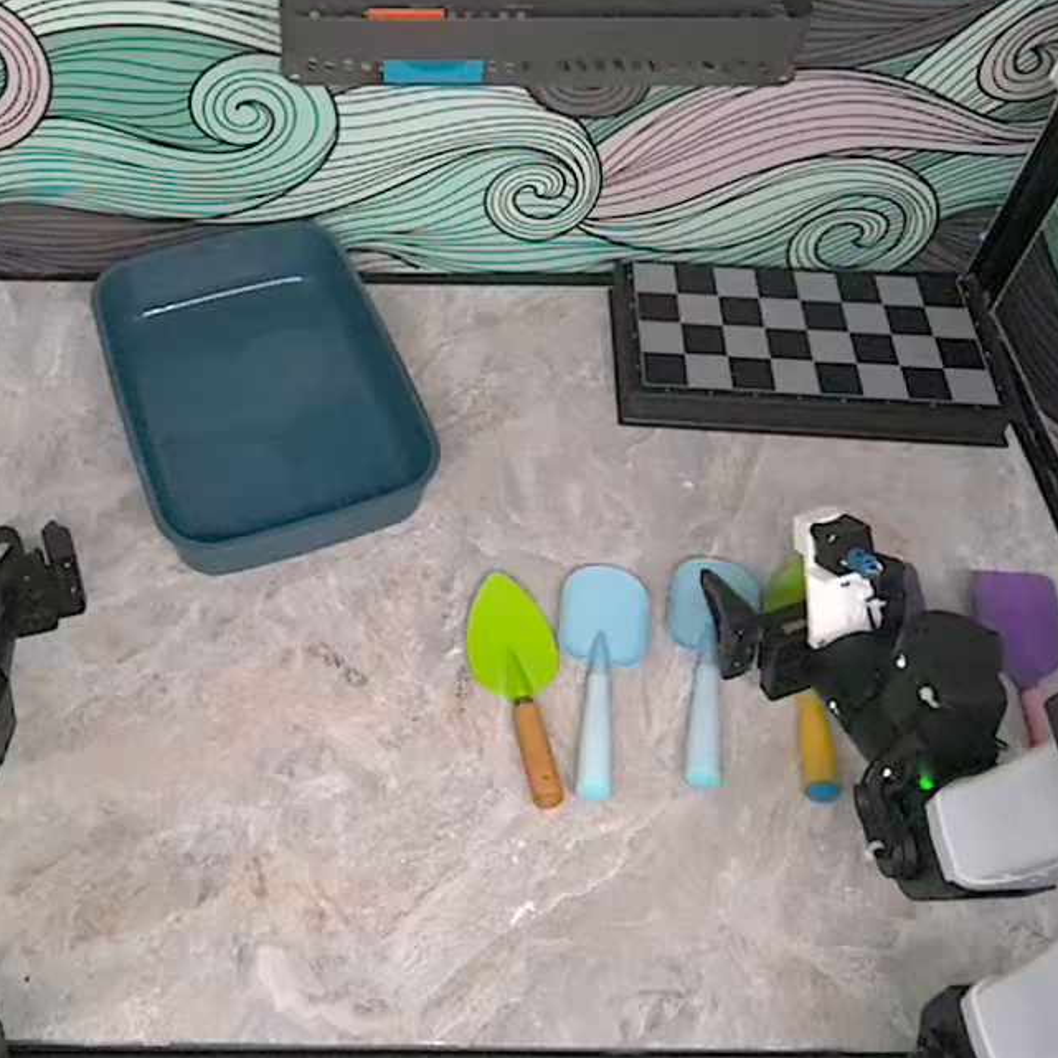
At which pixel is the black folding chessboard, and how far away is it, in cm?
(784, 350), 112.5 cm
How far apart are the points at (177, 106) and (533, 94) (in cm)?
33.5
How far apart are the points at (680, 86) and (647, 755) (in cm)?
59.7
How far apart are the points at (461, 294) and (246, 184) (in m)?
0.248
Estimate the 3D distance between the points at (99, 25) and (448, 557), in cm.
55.7
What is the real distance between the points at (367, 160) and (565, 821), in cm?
62.9
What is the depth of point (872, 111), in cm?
112.7
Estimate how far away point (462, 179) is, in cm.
119.2
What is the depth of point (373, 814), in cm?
88.3
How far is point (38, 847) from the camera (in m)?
0.870
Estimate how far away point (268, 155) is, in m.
1.172
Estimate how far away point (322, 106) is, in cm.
113.1
